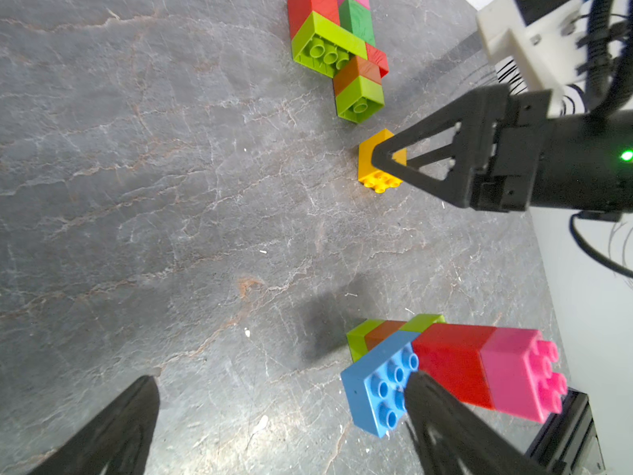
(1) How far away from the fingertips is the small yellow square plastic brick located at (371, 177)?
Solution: roughly 212 mm
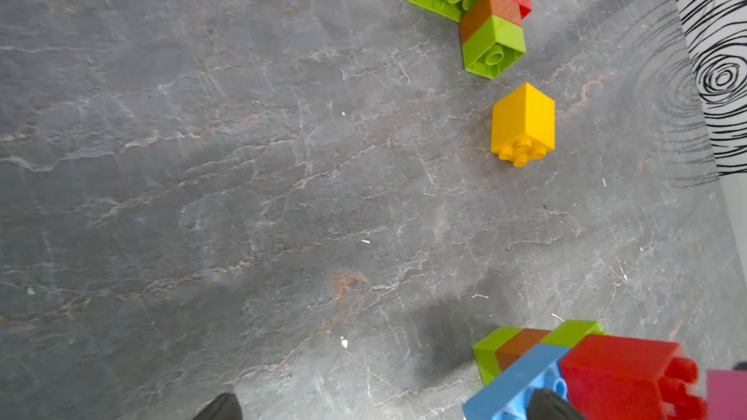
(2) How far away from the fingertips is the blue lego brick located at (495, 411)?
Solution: roughly 68 mm
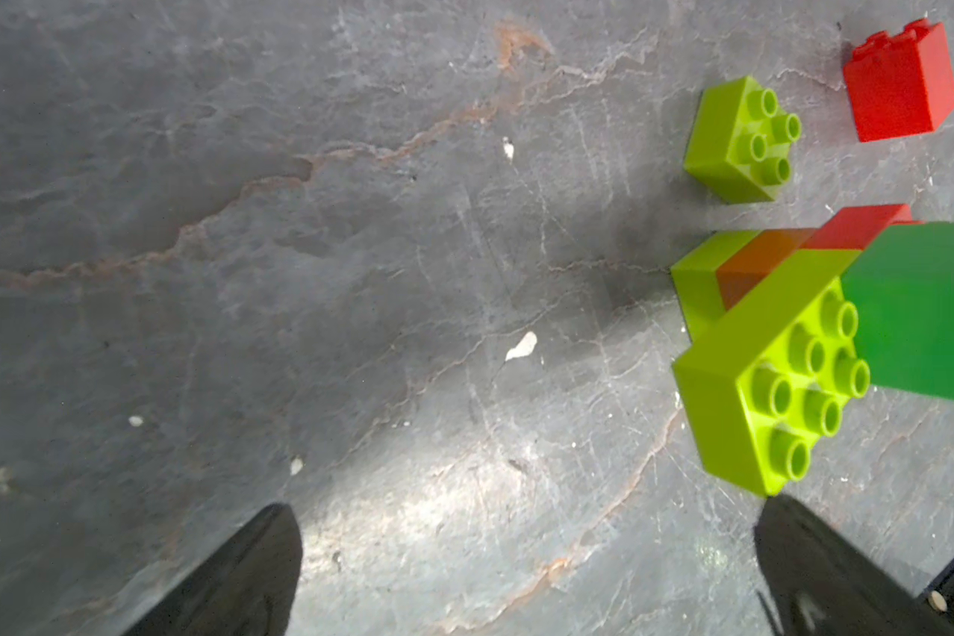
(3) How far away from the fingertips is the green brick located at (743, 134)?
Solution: roughly 138 mm
